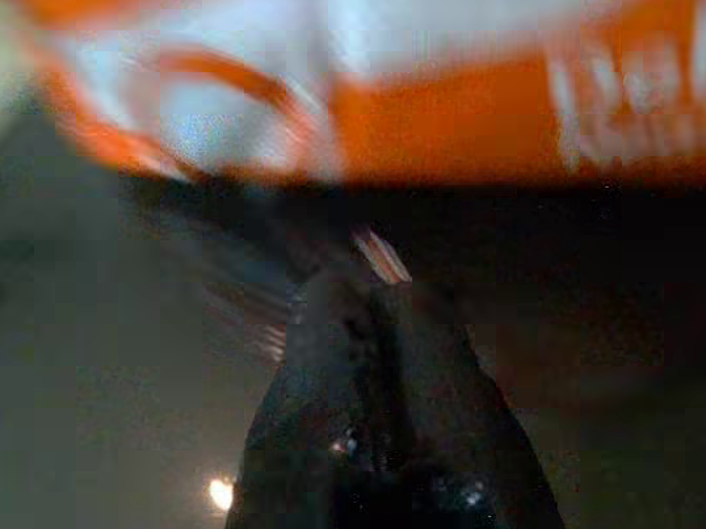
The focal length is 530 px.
**Question:** Need the camera-distance difference: the spot at pixel (62, 301) minus the spot at pixel (498, 78). [cm]
**Answer:** roughly 5.4 centimeters

**Question:** Distance of the spot at pixel (242, 475) from the lens, in cm?
**Answer:** roughly 6.1 centimeters

**Question:** Between the spot at pixel (444, 5) and the spot at pixel (642, 71), how far is it, in cm?
**Answer:** roughly 4.4 centimeters

**Question:** What is the distance between the camera and the spot at pixel (444, 5), in cm?
**Answer:** roughly 10.5 centimeters

**Question:** What is the distance between the camera and the spot at pixel (689, 106), in cm?
**Answer:** roughly 11.8 centimeters

**Question:** What's the range from the camera to the spot at pixel (260, 91), in cm?
**Answer:** roughly 13.0 centimeters

**Question:** Along the viewing direction, how far away is the spot at pixel (642, 71), in cm?
**Answer:** roughly 11.1 centimeters

